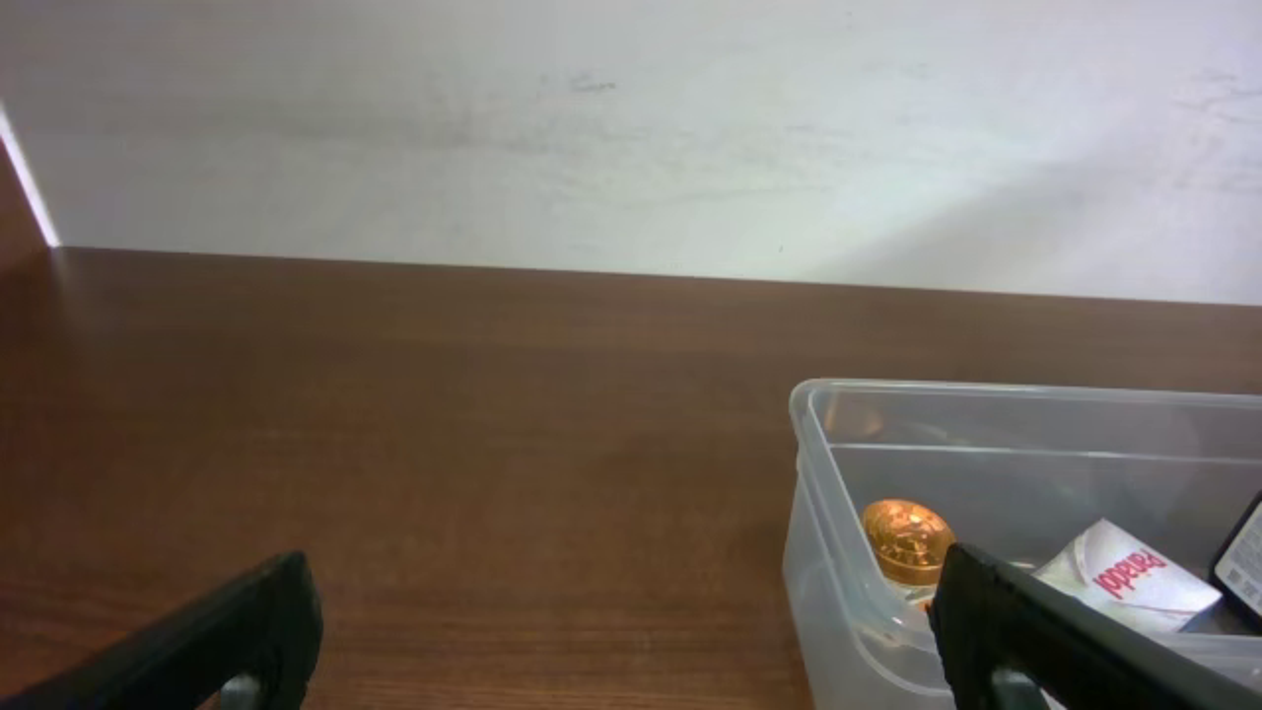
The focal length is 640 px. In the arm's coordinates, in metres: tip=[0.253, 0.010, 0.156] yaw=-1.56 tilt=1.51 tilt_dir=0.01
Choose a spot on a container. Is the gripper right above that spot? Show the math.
Container: at (1028, 460)
Going straight down, the gripper lands: below the picture
Gap right in the picture ≈ 0.185 m
Gap up in the picture ≈ 0.163 m
Picture right, in the arm's axes = (cos(yaw), sin(yaw)) = (cos(-1.56), sin(-1.56)) = (0.011, -1.000)
Picture up, in the arm's axes = (-sin(yaw), cos(yaw)) = (1.000, 0.011)
Move = gap right × picture right + gap up × picture up = 0.185 × (0.011, -1.000) + 0.163 × (1.000, 0.011) = (0.165, -0.183) m
Goal = tip + move = (0.253, 0.010) + (0.165, -0.183) = (0.418, -0.173) m
Distance to move = √(0.165² + (-0.183)²) = 0.246 m
Lined up (within 0.02 m)? 0.246 ≥ 0.02, so no
